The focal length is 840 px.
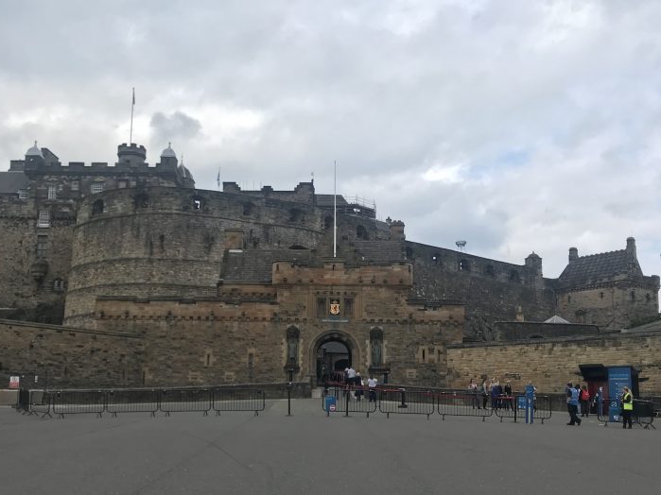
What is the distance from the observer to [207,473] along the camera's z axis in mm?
9520

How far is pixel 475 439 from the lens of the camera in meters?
14.7

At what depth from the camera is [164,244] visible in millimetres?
46556

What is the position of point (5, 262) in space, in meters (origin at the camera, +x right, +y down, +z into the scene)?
(-20.02, 0.90, 51.01)

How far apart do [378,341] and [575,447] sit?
21.9m

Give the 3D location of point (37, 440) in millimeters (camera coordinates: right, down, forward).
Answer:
(-4686, 3093, 13267)

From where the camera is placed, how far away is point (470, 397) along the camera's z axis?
28.3 meters

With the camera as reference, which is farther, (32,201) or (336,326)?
(32,201)

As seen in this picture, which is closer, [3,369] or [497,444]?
[497,444]

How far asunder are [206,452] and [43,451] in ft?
7.55

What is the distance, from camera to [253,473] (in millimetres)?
9596

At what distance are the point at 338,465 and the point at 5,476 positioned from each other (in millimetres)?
3952

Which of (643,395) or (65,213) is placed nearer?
(643,395)

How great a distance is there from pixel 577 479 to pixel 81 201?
44.4 metres

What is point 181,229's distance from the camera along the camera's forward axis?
47.0m

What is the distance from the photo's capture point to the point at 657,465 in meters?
11.4

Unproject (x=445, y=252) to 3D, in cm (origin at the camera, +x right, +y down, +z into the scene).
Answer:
(759, 34, 5581)

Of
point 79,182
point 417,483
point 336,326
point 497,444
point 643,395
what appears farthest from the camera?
point 79,182

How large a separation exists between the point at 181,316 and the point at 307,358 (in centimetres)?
560

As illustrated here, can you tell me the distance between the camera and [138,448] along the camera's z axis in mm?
12057

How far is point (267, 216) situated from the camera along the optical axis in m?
49.7

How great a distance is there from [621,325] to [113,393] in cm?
4498

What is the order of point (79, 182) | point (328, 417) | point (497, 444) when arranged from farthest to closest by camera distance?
point (79, 182), point (328, 417), point (497, 444)
